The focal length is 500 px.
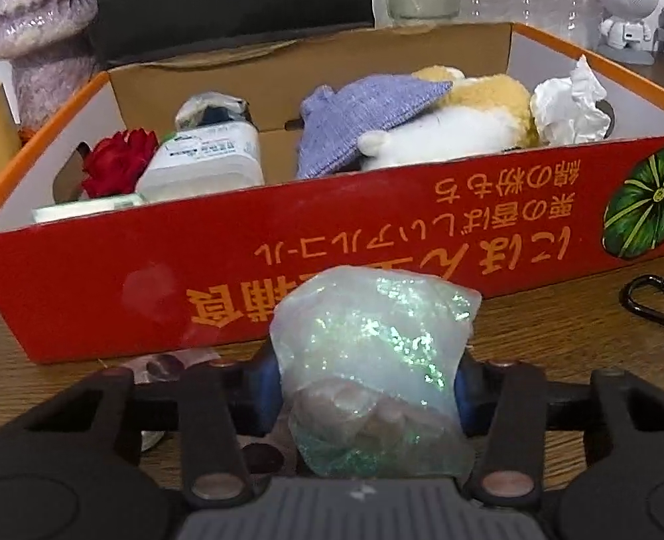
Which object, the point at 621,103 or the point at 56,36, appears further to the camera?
the point at 56,36

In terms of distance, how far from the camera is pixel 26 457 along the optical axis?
2.44 inches

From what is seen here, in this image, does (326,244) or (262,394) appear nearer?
(262,394)

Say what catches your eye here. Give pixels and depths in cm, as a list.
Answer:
- glittery bag (375, 366): 11.4 cm
- red box (434, 240): 18.0 cm

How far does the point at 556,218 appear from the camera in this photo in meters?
0.18

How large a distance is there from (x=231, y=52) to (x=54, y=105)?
0.779 feet

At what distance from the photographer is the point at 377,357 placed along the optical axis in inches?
4.53

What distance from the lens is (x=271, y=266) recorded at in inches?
6.97

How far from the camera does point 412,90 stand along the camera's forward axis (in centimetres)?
25.3

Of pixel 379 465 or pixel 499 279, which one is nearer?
pixel 379 465

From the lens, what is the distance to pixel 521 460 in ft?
0.22

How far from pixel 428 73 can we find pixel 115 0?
11.90 inches

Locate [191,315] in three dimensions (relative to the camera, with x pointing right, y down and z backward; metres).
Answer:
(-0.055, 0.018, -0.188)

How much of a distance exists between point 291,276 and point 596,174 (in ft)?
0.41

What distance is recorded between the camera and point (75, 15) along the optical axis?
15.52 inches

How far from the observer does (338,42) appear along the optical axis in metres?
0.34

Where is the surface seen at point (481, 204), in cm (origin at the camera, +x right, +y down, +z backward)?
(5.4, -2.3, -17.3)

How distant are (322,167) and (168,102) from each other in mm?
176
